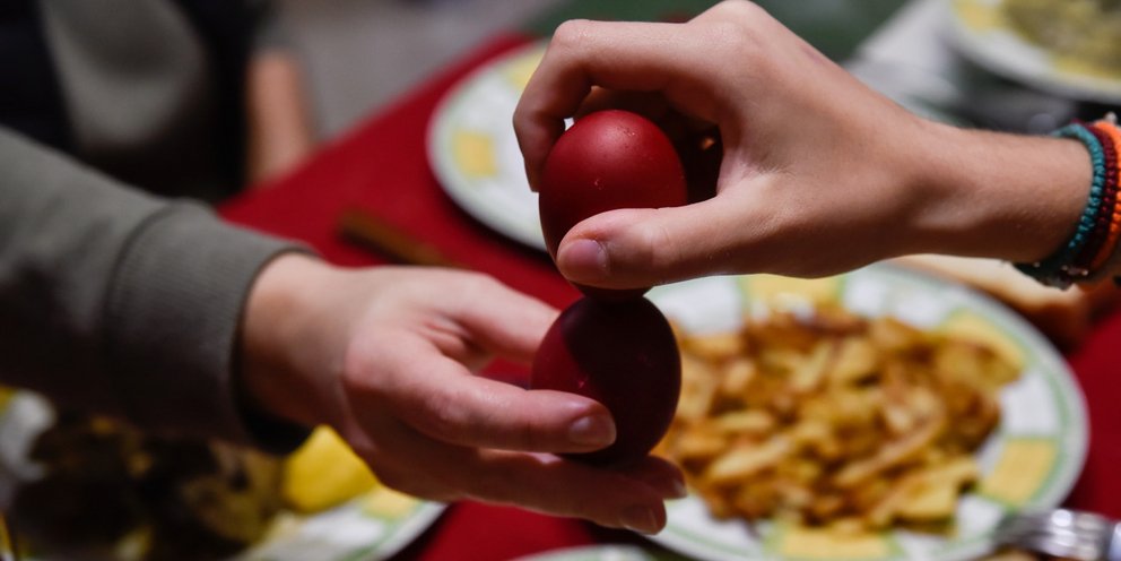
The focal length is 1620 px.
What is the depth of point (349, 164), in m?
0.919
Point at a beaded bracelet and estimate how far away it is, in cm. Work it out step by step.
Pixel: (1086, 223)
Endpoints: (1056, 286), (1095, 135)
Size in pixels = sqrt((1095 - 1056)^2 + (286 - 135)^2) = 156 px
Real size ≈ 5.0 cm
Depth = focal length * real size / size in pixels = 1620 * 5.0 / 156 = 51.9 cm
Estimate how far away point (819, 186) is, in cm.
46.8
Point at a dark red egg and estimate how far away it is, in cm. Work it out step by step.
Pixel: (608, 178)
Endpoints: (545, 236), (658, 128)
Size in pixels = sqrt((658 - 545)^2 + (236 - 128)^2) = 156 px
Real size ≈ 4.3 cm
Depth = focal length * real size / size in pixels = 1620 * 4.3 / 156 = 44.7 cm
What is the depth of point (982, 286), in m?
0.803
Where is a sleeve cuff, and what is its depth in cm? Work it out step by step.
Pixel: (189, 327)
Endpoints: (175, 203), (202, 436)
Size in pixels = sqrt((202 - 175)^2 + (436 - 203)^2) = 235 px
Real size ≈ 9.2 cm
Depth = focal length * real size / size in pixels = 1620 * 9.2 / 235 = 63.4 cm
